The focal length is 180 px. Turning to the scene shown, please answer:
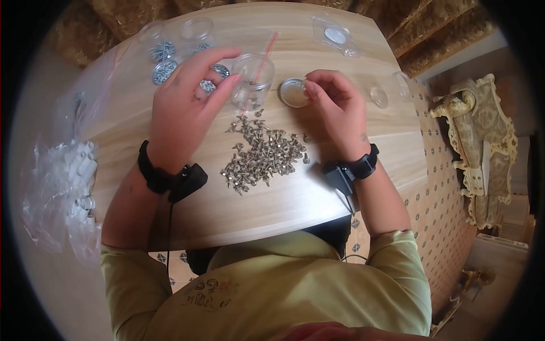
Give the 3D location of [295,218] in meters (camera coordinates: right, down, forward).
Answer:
(0.042, 0.083, 0.327)

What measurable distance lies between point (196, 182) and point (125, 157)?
22.0 centimetres

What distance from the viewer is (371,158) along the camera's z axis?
0.253 meters

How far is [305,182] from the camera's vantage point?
325mm

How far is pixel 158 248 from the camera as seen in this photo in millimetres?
270

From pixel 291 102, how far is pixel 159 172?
262 mm

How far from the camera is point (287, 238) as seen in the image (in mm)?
363

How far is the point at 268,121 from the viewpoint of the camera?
0.315m

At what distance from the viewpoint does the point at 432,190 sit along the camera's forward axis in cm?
122.7

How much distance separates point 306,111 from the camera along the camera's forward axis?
1.071ft

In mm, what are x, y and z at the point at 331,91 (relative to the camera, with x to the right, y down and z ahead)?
(97, -140, 260)

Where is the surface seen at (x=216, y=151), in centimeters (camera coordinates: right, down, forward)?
(-10.5, -4.3, 30.4)

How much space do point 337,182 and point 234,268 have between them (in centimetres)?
23.4

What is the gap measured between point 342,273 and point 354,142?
211 millimetres

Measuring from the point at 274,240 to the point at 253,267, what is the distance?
9.3 cm

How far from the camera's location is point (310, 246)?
355 mm

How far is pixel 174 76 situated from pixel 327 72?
0.202 meters

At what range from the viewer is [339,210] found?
1.109ft
